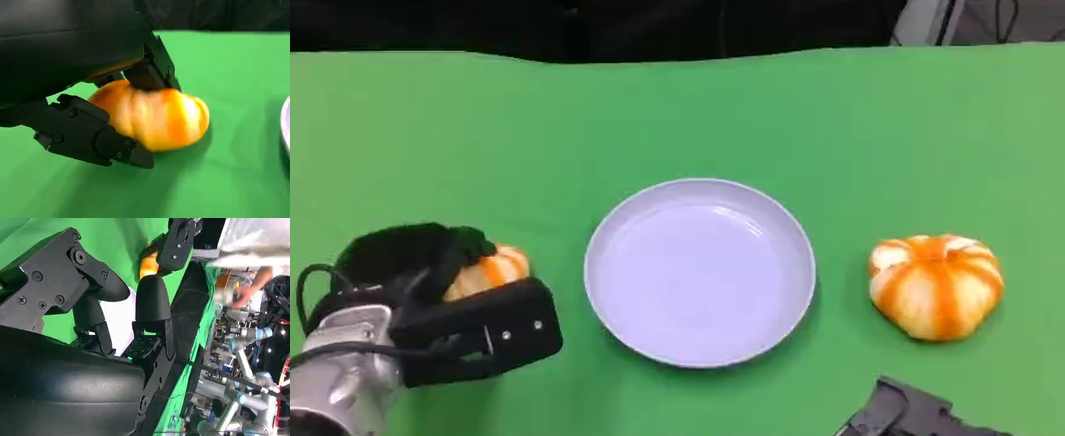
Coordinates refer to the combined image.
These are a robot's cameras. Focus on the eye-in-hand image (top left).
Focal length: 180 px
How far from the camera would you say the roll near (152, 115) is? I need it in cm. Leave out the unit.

12.1

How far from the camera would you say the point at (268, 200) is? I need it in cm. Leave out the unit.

10.7

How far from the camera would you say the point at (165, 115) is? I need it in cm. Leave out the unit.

11.9

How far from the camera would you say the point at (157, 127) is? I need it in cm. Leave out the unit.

12.0

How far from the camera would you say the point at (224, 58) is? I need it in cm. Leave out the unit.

26.2

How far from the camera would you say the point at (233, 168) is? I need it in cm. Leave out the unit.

12.6

